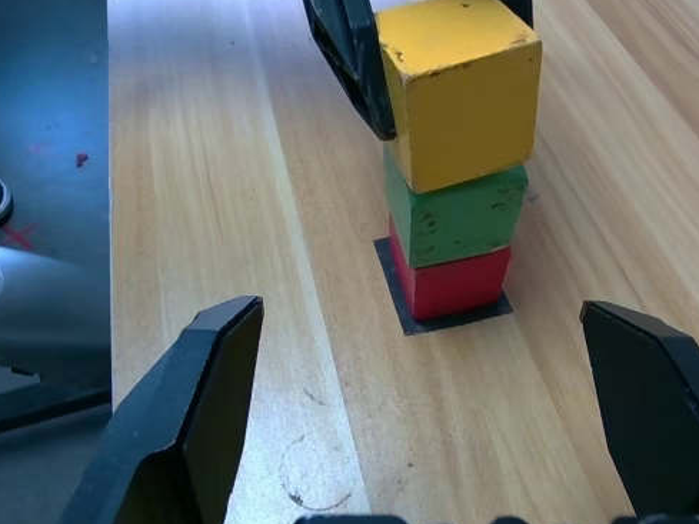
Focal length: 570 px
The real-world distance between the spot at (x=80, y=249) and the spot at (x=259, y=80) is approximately 102.9 cm.
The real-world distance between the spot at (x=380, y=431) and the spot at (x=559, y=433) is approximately 6.9 cm.
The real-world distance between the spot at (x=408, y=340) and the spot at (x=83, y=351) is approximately 35.3 cm.
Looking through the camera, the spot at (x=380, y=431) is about 21.5 cm away.
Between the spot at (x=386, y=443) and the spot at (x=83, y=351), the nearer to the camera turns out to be the spot at (x=386, y=443).
